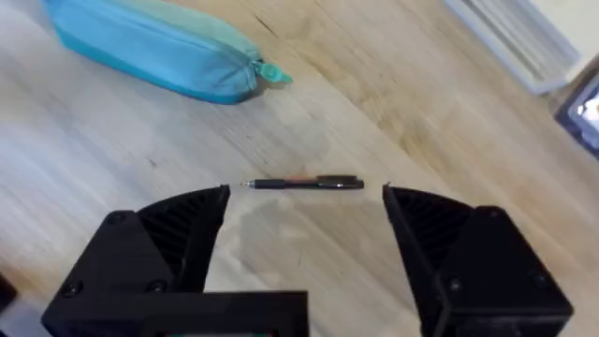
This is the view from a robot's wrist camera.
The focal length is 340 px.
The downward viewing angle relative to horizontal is 85 deg.
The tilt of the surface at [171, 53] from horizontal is 65 deg.
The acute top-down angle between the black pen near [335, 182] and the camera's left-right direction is 0 deg.
